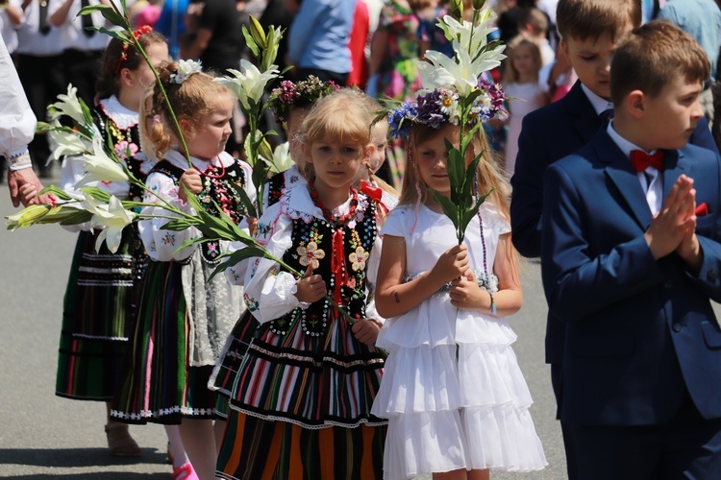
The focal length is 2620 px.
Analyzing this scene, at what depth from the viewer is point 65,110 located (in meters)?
9.83

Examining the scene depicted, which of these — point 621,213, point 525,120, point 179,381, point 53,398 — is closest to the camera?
point 621,213

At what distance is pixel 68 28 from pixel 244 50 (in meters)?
2.30

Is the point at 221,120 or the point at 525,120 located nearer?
the point at 525,120

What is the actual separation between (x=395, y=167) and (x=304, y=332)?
41.1 ft

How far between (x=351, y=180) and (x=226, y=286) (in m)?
1.39

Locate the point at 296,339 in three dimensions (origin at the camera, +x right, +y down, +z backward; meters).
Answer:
(-0.20, 0.32, -8.33)

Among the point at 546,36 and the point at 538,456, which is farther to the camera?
the point at 546,36

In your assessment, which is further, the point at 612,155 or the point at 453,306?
the point at 453,306

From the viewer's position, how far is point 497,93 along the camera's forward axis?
763 cm

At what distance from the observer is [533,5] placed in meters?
22.7

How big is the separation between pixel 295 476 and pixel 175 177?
5.05ft

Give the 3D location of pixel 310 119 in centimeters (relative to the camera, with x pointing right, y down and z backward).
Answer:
(-16, -39, -837)

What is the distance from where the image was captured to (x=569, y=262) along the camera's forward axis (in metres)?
5.95

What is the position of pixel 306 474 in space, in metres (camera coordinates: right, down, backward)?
(-0.17, 0.74, -8.30)

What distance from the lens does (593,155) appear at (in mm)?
6138

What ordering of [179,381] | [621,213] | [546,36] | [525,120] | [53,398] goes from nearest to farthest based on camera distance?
[621,213] → [525,120] → [179,381] → [53,398] → [546,36]

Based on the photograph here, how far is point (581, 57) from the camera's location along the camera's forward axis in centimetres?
696

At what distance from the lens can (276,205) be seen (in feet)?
27.7

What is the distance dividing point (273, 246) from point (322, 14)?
492 inches

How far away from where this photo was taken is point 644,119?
5.95 meters

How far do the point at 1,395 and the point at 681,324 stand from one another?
743 cm

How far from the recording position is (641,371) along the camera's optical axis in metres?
5.91
